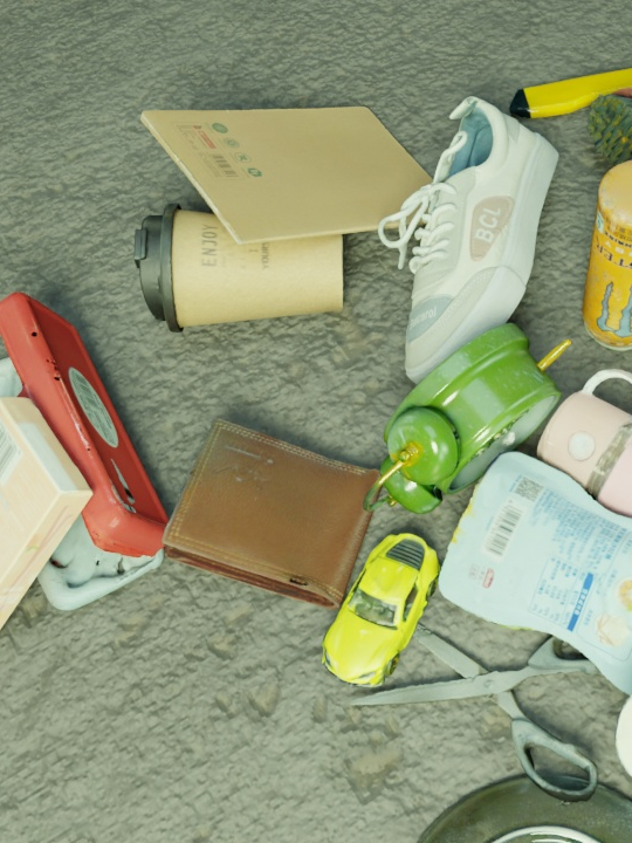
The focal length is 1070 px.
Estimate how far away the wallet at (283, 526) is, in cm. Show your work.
Edge pixels: (186, 484), (363, 543)
Real span across the view ≈ 12.2 cm
Span in pixels = √((363 − 186)² + (543 − 484)²) = 187 px
Distance from the camera = focal length × real span ÷ span in pixels = 1070 × 12.2 ÷ 187 = 69.8 cm
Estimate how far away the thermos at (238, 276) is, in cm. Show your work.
Edge pixels: (138, 272), (342, 247)
Real span across the view ≈ 15.0 cm
Span in pixels = √((342 − 138)² + (272 − 247)²) = 206 px
Distance from the camera = focal length × real span ÷ span in pixels = 1070 × 15.0 ÷ 206 = 77.9 cm
